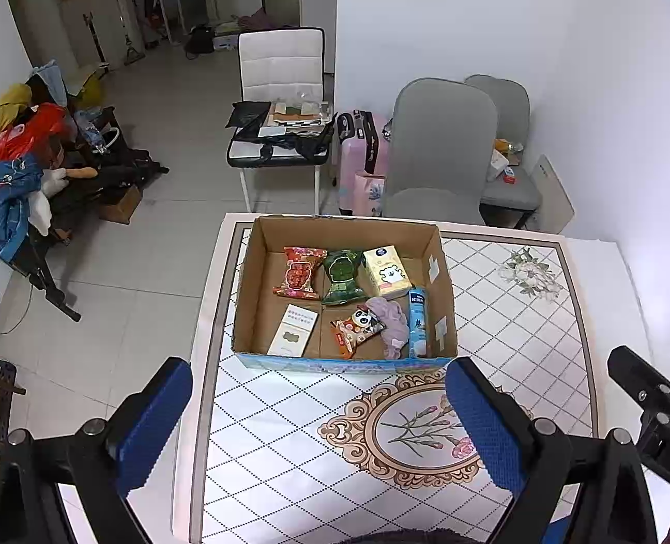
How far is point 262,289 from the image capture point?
1.950 feet

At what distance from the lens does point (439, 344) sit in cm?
50.9

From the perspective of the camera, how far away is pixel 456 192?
3.741 ft

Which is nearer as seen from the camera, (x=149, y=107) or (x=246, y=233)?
(x=246, y=233)

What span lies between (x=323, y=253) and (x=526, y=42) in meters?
1.31

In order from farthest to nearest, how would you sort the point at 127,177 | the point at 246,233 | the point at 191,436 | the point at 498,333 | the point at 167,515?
1. the point at 127,177
2. the point at 167,515
3. the point at 246,233
4. the point at 498,333
5. the point at 191,436

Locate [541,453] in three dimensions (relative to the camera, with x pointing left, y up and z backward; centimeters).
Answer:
(-5.3, -4.6, -5.8)

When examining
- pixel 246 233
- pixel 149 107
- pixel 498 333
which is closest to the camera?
pixel 498 333

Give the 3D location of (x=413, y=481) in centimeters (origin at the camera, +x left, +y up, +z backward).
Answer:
(-13.6, -35.0, -43.6)

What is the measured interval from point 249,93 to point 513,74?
1260 millimetres

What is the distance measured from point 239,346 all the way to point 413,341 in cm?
28.6

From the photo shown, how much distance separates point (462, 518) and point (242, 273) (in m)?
0.58

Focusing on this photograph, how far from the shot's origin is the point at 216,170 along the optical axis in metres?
1.79

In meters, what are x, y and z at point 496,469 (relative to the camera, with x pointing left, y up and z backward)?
(-0.047, -0.057, -0.070)

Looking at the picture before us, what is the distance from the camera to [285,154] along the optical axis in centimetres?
123.9

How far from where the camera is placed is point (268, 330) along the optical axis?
55.2cm

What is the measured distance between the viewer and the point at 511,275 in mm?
647

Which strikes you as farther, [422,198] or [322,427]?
[422,198]

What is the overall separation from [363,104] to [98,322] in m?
1.68

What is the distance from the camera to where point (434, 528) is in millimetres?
388

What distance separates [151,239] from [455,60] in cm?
175.7

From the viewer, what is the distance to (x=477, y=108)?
0.89 m

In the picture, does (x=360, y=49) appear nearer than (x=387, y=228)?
No
